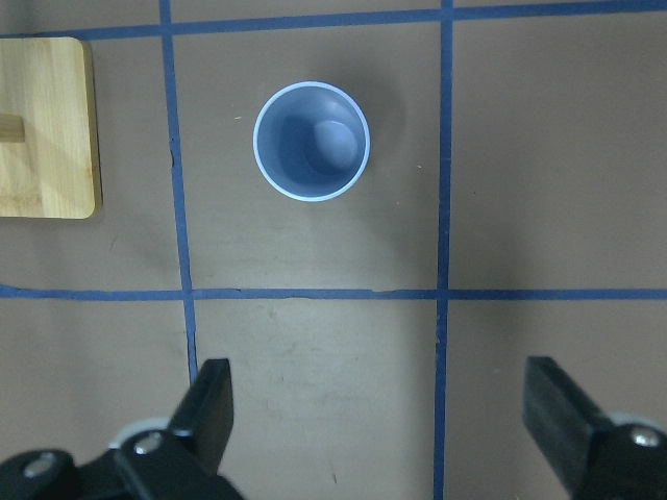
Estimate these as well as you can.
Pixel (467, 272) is 0 millimetres above the table.
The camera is 431 millimetres above the table.
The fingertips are 281 millimetres off the table.
